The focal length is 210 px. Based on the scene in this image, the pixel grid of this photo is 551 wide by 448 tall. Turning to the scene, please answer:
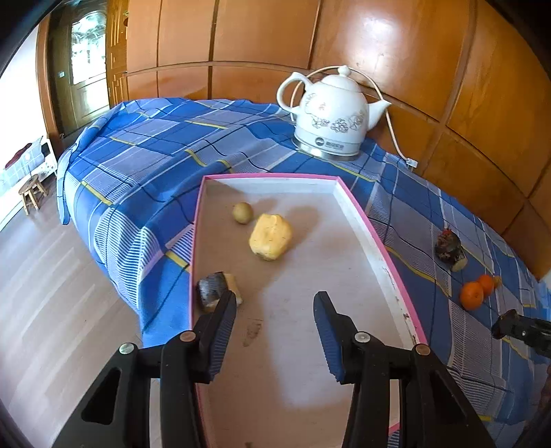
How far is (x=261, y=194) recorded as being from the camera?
0.277 m

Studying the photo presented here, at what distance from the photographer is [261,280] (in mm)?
194

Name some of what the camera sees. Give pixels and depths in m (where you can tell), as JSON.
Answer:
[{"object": "tray", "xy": [372, 236], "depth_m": 0.217}, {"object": "yellow fruit chunk", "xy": [271, 236], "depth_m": 0.200}, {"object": "white electric kettle", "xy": [331, 117], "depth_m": 0.328}, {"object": "small stool", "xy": [31, 195]}, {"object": "small round tan fruit", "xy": [243, 212], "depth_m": 0.229}]

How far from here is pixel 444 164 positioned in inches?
15.95

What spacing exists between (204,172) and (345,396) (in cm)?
30.7

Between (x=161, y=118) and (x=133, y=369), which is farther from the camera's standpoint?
(x=161, y=118)

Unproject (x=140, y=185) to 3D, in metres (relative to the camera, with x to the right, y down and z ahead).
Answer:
(-0.189, -0.077, 0.250)

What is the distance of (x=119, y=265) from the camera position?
0.193 metres

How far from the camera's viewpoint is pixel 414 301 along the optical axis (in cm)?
19.5

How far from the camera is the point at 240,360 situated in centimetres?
14.5

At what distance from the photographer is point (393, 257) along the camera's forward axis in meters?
0.229

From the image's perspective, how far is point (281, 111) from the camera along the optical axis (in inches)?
21.99

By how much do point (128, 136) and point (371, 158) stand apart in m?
0.619

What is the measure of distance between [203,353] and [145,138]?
1.696 ft

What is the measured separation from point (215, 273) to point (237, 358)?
0.069 m

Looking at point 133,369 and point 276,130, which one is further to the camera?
point 276,130

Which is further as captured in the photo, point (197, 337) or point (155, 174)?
point (155, 174)

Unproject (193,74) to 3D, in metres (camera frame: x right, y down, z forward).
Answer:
(-0.317, -0.651, 0.595)
